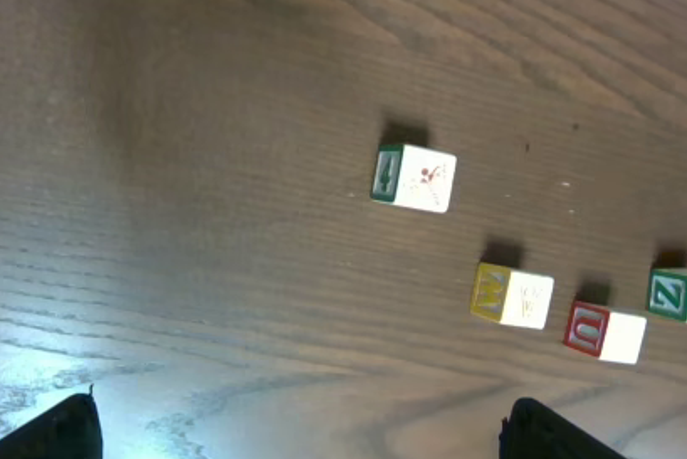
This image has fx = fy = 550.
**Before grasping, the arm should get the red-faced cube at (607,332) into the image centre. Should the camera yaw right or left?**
right

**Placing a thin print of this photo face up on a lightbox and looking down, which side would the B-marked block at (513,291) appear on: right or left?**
right

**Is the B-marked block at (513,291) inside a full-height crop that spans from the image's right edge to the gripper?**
yes

